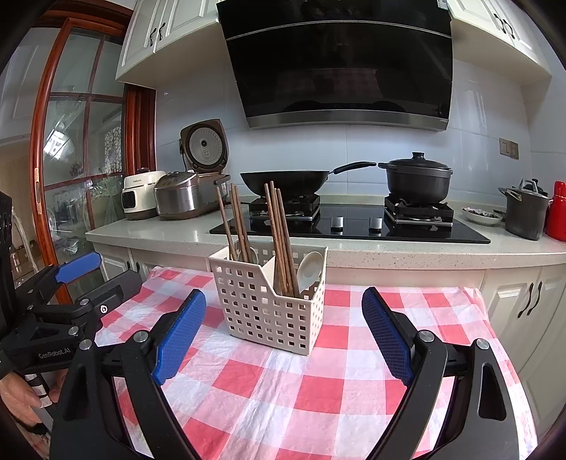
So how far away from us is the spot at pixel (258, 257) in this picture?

approx. 35.2 cm

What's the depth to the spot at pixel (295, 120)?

approx. 86.0 cm

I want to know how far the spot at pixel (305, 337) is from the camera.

approx. 27.8 cm

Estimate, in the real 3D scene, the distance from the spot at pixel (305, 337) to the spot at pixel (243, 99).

approx. 93.2 cm

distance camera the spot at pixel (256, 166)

approx. 106.6 cm

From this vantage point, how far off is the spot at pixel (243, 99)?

approx. 81.7 cm

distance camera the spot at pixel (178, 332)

approx. 8.4 cm

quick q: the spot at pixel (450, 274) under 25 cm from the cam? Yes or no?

no

